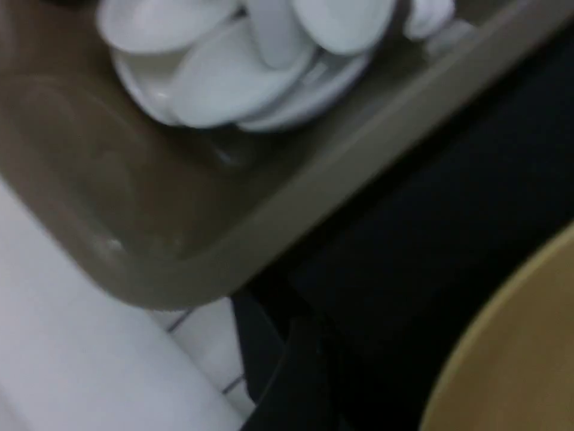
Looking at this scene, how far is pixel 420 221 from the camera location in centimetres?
23.1

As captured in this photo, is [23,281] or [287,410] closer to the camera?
[287,410]

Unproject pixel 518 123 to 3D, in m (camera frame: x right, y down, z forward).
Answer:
(0.093, -0.037, 0.222)

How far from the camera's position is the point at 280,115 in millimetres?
213

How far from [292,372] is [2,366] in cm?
23.9

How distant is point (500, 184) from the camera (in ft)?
0.738

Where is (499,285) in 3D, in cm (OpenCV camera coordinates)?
(8.9, 2.9, 22.9)

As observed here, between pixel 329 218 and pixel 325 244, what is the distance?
0.012 m

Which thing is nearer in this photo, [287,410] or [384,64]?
[287,410]

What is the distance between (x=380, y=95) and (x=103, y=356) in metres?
0.182

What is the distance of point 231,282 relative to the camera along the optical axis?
157mm

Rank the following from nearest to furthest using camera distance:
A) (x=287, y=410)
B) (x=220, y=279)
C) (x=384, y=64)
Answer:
(x=287, y=410), (x=220, y=279), (x=384, y=64)

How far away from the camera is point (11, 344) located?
272mm

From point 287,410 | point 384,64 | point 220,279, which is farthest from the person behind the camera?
point 384,64

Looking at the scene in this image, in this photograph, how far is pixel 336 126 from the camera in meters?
0.228

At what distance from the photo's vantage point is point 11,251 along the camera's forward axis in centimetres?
26.9

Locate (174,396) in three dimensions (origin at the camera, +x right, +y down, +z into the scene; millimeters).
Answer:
(-55, 88, 261)

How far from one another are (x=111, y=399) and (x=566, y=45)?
10.16 inches

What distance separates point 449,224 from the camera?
0.230m

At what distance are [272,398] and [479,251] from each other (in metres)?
0.166

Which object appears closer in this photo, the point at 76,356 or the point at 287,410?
the point at 287,410

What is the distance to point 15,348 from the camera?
272mm
